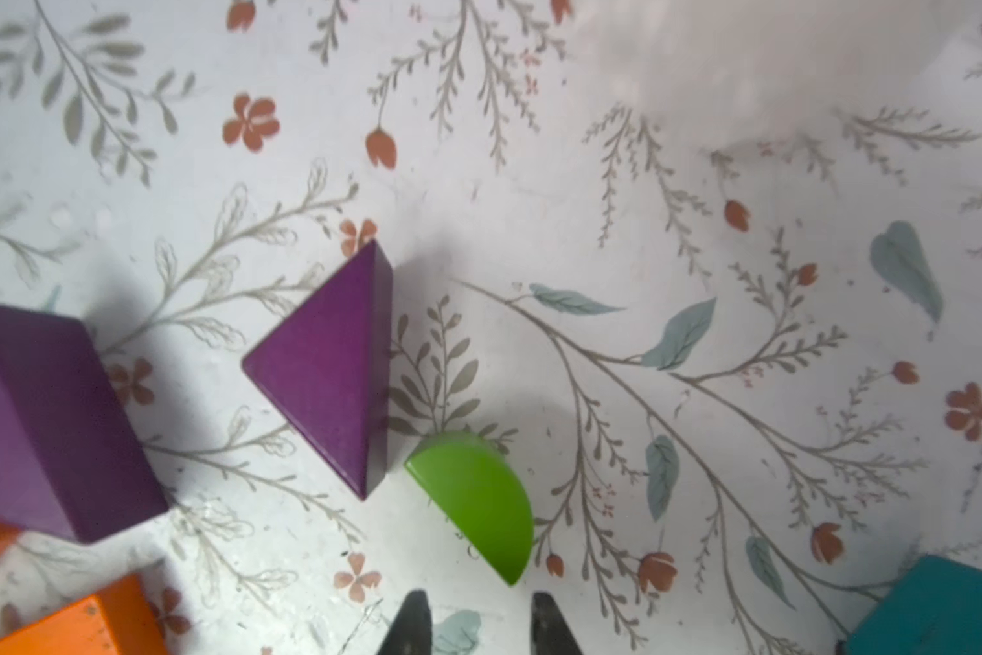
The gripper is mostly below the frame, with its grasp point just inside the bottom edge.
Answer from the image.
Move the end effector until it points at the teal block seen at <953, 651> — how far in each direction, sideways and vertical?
4.8 inches right and 0.9 inches down
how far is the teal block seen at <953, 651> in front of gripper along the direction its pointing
0.3 inches
